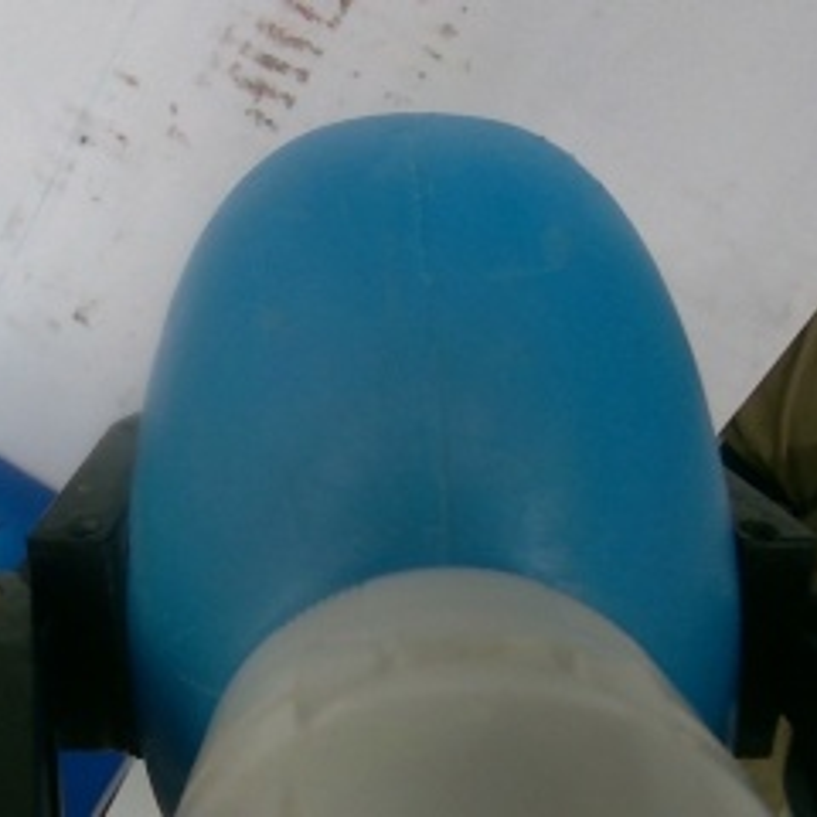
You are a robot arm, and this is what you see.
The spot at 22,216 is 0.0 centimeters above the table.
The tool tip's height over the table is 20.8 centimeters.
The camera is 31.8 centimeters above the table.
